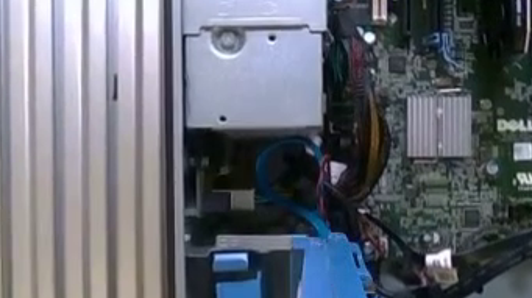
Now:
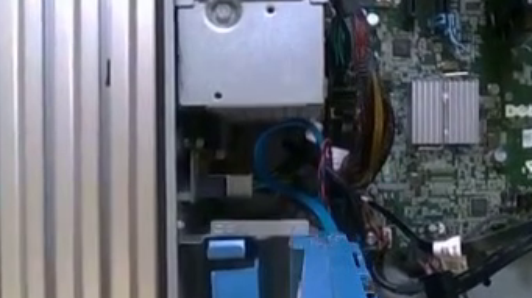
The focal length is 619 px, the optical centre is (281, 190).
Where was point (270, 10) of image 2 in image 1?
[272, 38]
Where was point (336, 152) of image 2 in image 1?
[334, 166]
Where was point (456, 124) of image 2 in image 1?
[449, 138]
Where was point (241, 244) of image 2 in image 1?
[244, 257]
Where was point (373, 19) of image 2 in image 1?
[370, 37]
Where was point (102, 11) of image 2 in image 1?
[109, 29]
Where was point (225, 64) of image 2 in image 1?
[229, 89]
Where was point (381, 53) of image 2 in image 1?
[377, 70]
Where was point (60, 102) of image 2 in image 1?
[69, 116]
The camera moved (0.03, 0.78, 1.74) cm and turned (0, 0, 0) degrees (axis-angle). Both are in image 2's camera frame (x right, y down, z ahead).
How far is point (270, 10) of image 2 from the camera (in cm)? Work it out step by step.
In image 1: (272, 38)
Lens distortion: small
With the camera's turn undone = (272, 38) rotated by (0, 0, 0) degrees = (272, 38)
Parallax in y = 38 - 10 = 28 px
Pixels from centre = 38 - 190 = -152 px
Depth = (focal length · move down - pixels from centre · move ahead) / parallax = (619 · 0.78 - (-152) · 1.74) / 28 = (482.82 - (-264.48)) / 28 = 747.3 / 28 = 26.7 cm
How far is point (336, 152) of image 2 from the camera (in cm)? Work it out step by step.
In image 1: (334, 166)
Lens distortion: small
With the camera's turn undone = (334, 166) rotated by (0, 0, 0) degrees = (334, 166)
Parallax in y = 166 - 152 = 14 px
Pixels from centre = 166 - 190 = -24 px
Depth = (focal length · move down - pixels from centre · move ahead) / parallax = (619 · 0.78 - (-24) · 1.74) / 14 = (482.82 - (-41.76)) / 14 = 524.58 / 14 = 37.5 cm
